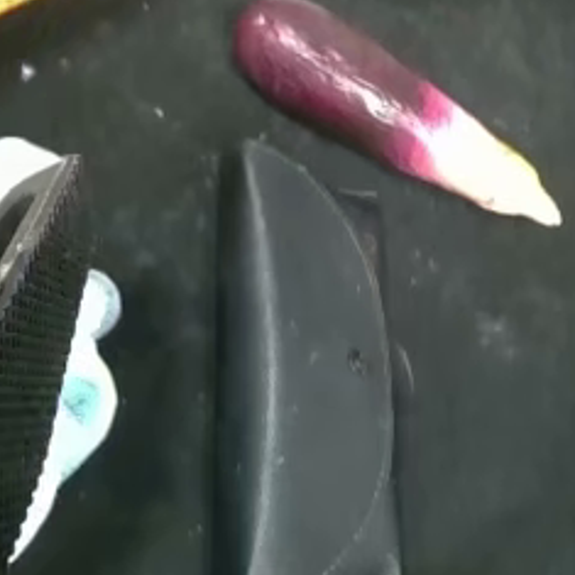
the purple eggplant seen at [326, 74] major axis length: 17.5 centimeters.
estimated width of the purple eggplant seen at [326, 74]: 3.9 centimeters.
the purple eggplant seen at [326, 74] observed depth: 33.8 centimeters.
